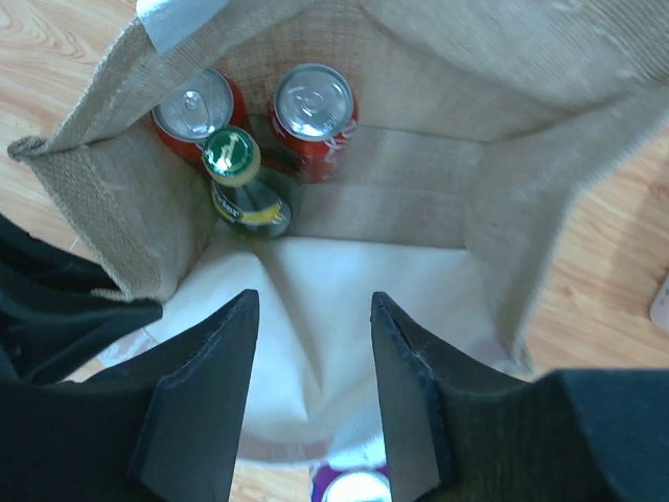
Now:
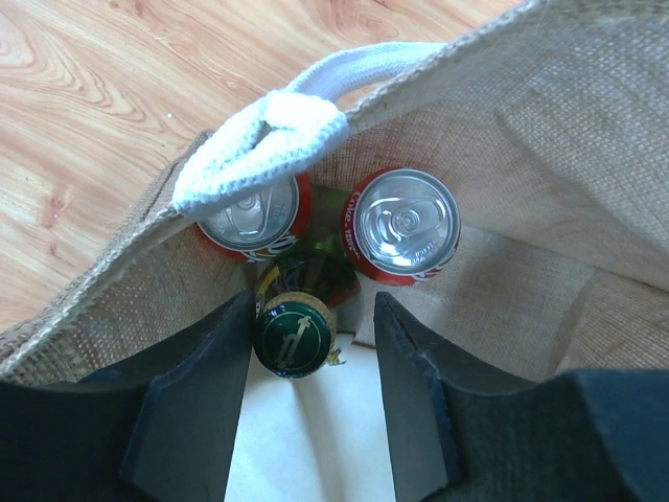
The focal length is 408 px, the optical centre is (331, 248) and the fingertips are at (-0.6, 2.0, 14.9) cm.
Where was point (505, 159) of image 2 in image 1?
[382, 50]
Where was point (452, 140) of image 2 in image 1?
[340, 41]
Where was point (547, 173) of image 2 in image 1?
[410, 50]
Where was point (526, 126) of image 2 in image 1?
[377, 8]
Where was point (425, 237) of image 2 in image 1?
[329, 111]
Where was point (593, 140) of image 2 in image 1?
[414, 3]
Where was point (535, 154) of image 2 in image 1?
[393, 32]
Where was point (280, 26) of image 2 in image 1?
out of view
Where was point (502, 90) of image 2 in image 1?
out of view
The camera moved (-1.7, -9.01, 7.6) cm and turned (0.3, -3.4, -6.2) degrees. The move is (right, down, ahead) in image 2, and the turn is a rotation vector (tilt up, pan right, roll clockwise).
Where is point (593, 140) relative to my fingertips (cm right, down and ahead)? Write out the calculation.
Same point in image 1: (414, 3)
Lens distortion: small
Corrected for the turn = (414, 3) rotated by (-0.3, 3.4, 6.2) degrees = (466, 14)
Disparity in x = 466 − 593 = -127 px
Pixels from centre = 466 − 331 = 135 px
Depth = (focal length × move right − pixels from centre × move ahead) / disparity = (408 × (-1.7) − 135 × 7.6) / (-127) = (-693.6 − 1026) / (-127) = -1719.6 / (-127) = 13.5 cm
Right of the camera = (x − centre x) × depth / focal length = (593 − 331) × 13.5 / 408 = 8.7 cm
Down from the camera = (y − centre y) × depth / focal length = (140 − 248) × 13.5 / 408 = -3.6 cm
From the fingertips = (right, down, depth) − fingertips = (8.7, -3.6, 13.5) − (-0.6, 2.0, 14.9) = (9.3, -5.6, -1.4) cm
Would the fingertips close on that exact spot? no
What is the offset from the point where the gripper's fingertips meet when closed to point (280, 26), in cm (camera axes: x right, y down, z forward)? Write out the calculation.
Same point in image 1: out of view, so can't triangulate
Estimated depth ≈ 32.7 cm
Right of the camera = (x − centre x) × depth / focal length = (280 − 331) × 32.7 / 408 = -4.1 cm
Down from the camera = (y − centre y) × depth / focal length = (26 − 248) × 32.7 / 408 = -17.8 cm
From the fingertips = (right, down, depth) − fingertips = (-4.1, -17.8, 32.7) − (-0.6, 2.0, 14.9) = (-3.5, -19.8, 17.8) cm
Would the fingertips close on that exact spot? no
